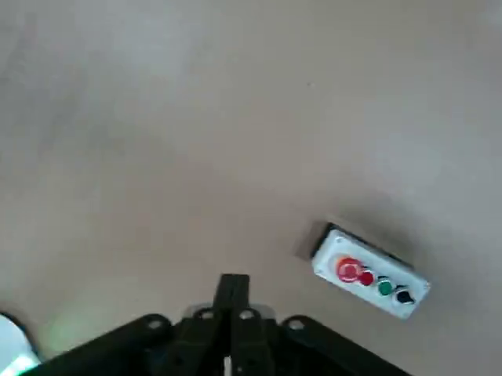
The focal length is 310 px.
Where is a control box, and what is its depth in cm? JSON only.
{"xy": [349, 262], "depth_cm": 45.2}
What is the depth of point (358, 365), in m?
0.083
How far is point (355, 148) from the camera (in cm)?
48.6
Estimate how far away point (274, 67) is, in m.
0.464
